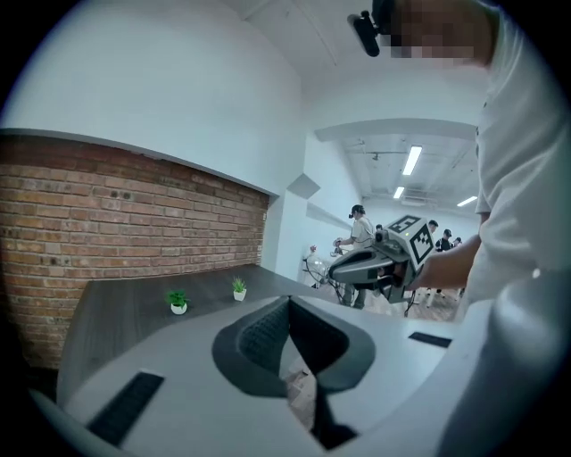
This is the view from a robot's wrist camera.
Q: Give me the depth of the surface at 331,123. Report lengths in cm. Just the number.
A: 106.0
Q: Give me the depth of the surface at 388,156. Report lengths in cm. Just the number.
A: 257.4
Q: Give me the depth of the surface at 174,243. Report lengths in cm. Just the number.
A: 68.0
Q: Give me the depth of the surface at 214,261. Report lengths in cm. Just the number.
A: 91.0
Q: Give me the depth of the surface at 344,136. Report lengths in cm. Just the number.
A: 115.8
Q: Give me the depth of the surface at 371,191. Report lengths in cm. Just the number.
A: 476.8
